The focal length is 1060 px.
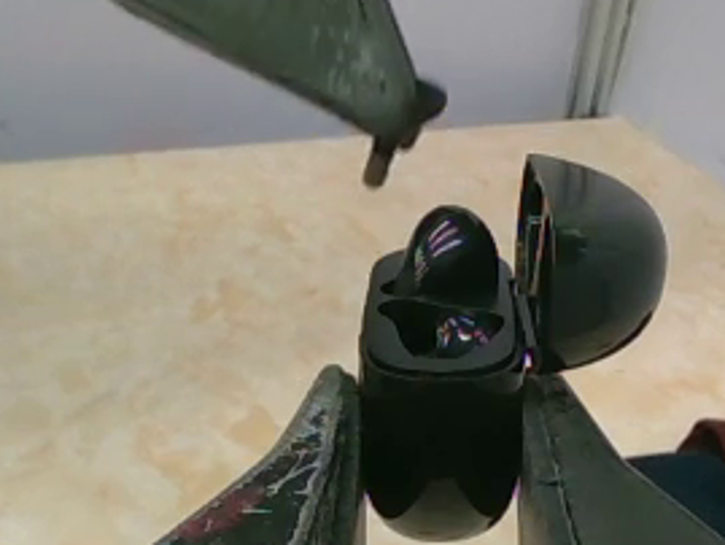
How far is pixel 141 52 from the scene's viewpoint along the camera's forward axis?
2.692 feet

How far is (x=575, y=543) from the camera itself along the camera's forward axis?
0.090 meters

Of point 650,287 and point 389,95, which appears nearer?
point 650,287

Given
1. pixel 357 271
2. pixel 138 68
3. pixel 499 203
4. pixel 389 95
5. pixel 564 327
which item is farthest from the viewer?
pixel 138 68

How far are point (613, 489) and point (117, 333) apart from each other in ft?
1.671

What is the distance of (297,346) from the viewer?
0.588 metres

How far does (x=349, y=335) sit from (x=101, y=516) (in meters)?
0.184

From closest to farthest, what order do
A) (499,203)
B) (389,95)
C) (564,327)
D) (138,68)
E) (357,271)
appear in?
1. (564,327)
2. (389,95)
3. (357,271)
4. (499,203)
5. (138,68)

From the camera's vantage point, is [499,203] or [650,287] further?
[499,203]

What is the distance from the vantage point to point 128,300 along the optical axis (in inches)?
24.16

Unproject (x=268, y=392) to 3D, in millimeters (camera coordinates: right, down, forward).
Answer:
(-47, 61, 549)

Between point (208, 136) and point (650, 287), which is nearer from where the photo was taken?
point (650, 287)

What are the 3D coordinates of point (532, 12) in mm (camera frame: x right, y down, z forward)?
(154, -235, 941)

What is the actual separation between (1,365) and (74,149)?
32.1 centimetres

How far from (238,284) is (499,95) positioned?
0.425 meters

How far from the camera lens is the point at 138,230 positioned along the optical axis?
68.3 cm

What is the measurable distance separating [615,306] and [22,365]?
0.472m

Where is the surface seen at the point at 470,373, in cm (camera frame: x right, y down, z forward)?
(1.3, 1.2, 12.3)

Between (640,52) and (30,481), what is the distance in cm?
68.0

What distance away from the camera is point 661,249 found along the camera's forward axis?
132mm

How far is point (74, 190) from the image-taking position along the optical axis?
72.3 cm

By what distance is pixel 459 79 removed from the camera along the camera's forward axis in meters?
0.945

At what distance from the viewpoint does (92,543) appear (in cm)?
45.3
